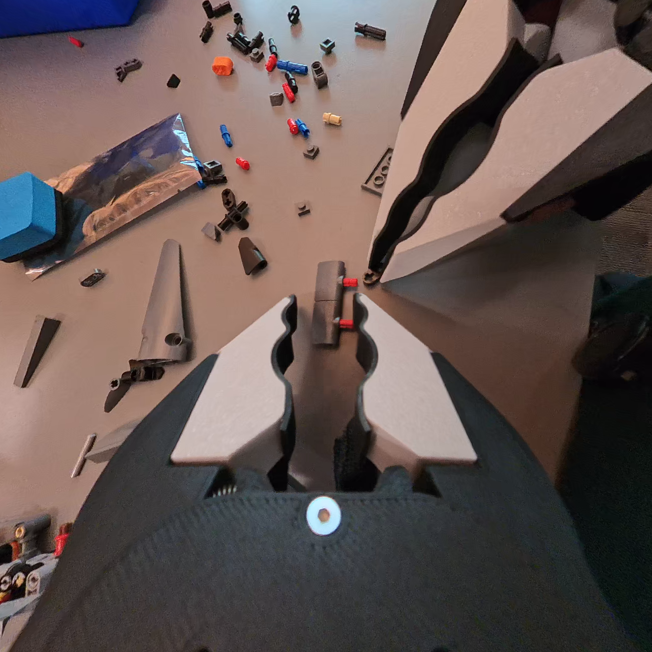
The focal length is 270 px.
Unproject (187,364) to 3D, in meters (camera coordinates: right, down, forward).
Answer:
(-0.083, 0.023, 0.164)

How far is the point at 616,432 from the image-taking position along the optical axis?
0.109m

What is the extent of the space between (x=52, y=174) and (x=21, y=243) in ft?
0.261

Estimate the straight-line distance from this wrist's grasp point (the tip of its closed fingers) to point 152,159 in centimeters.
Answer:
17.1

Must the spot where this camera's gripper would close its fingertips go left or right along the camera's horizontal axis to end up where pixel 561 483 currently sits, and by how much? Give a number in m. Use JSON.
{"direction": "right", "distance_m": 0.102}

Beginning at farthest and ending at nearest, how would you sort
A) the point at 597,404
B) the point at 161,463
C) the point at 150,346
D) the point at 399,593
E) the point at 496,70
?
1. the point at 150,346
2. the point at 597,404
3. the point at 496,70
4. the point at 161,463
5. the point at 399,593

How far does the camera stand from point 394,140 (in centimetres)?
17.4

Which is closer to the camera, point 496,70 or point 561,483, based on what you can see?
point 496,70

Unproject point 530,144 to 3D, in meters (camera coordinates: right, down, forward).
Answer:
(0.062, -0.055, 0.084)

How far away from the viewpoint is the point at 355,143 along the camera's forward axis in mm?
179

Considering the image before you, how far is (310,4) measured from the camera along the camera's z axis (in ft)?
0.710

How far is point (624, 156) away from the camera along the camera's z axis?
70mm

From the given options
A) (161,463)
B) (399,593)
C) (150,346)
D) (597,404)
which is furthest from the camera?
(150,346)

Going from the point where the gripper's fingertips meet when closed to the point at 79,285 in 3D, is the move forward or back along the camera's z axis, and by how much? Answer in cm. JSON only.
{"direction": "forward", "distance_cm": 4.1}

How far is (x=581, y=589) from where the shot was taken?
44mm

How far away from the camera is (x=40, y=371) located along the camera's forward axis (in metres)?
0.182

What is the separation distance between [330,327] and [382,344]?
0.173ft

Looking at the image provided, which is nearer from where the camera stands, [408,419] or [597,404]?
[408,419]

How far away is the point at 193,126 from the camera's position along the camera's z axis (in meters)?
0.209

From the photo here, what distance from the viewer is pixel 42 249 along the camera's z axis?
7.90 inches

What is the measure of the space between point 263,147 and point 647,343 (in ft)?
0.743

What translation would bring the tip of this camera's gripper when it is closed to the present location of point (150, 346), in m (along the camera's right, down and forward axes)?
(-0.099, 0.027, 0.002)

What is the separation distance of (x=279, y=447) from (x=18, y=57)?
1.546 ft

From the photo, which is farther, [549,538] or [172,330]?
[172,330]

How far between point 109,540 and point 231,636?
0.029 metres

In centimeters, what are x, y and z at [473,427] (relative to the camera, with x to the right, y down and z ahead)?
(3.7, 2.6, 6.9)

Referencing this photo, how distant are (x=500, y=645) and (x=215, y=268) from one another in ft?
0.611
